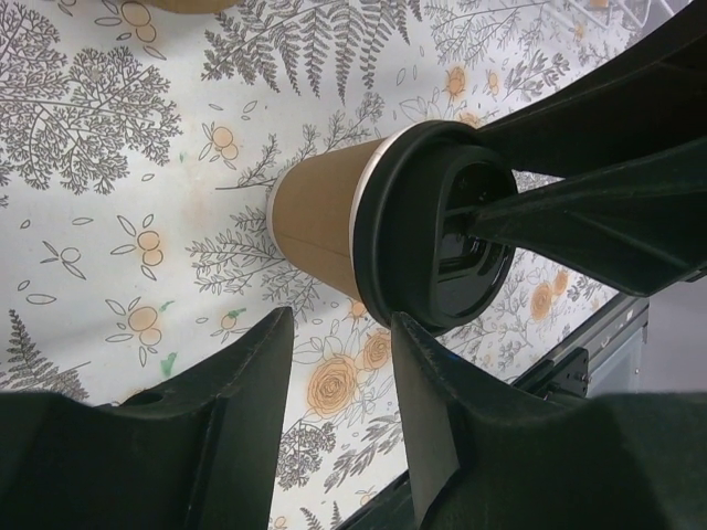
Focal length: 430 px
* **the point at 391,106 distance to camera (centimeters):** 27
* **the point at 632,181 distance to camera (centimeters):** 14
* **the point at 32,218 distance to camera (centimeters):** 17
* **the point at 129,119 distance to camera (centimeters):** 19
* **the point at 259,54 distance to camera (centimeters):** 22
